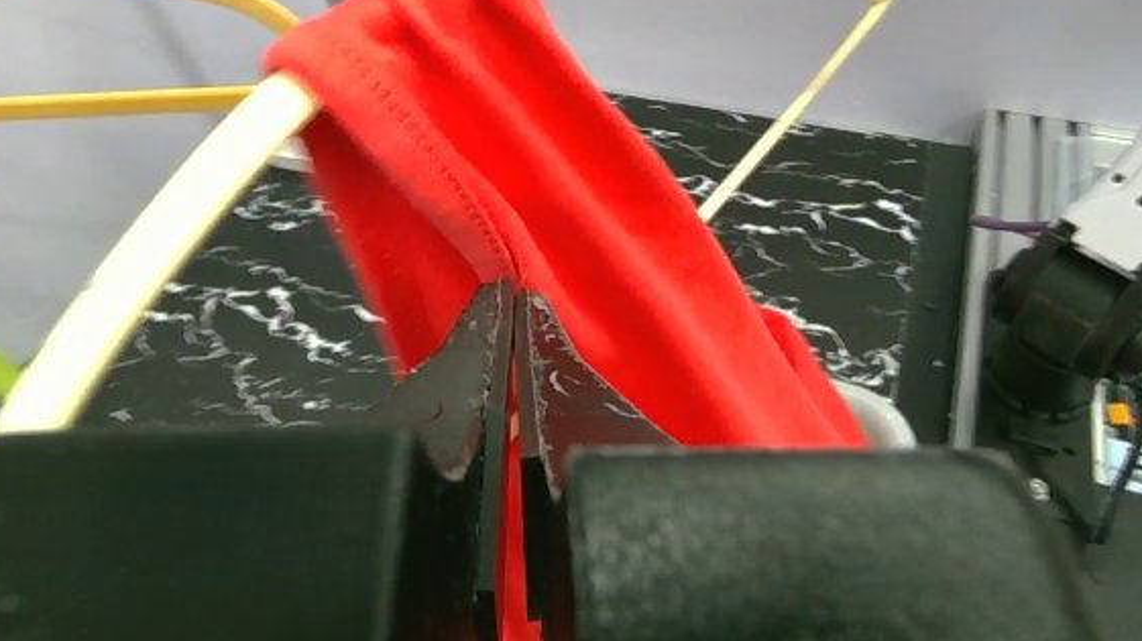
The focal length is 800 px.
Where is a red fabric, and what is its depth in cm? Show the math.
Location: (475, 161)
Opposite edges: (395, 349), (659, 159)
Apparent size = √((659 - 395)² + (349 - 159)²) = 325 px
True size ≈ 6.9 cm
Depth = focal length × true size / apparent size = 800 × 6.9 / 325 = 17.0 cm
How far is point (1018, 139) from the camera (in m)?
0.739
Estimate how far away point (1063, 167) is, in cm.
70.7
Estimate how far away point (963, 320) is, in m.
0.608
